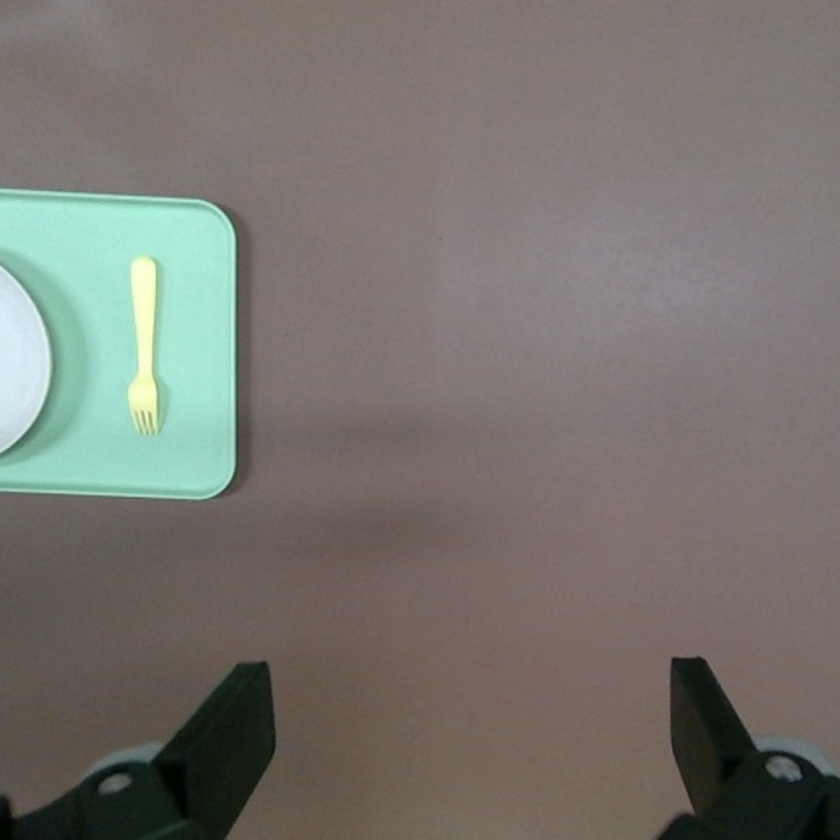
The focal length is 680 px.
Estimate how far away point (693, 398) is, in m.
0.621
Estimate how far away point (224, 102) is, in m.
0.580
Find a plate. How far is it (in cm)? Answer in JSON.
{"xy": [0, 342], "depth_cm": 59.6}
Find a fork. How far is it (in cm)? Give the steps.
Pixel: (140, 392)
Edges: (141, 258), (143, 434)
Apparent size = sqrt((143 - 141)^2 + (434 - 258)^2) = 176 px
True size ≈ 15.7 cm
Distance = focal length * true size / apparent size = 680 * 15.7 / 176 = 60.7 cm
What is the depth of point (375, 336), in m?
0.609
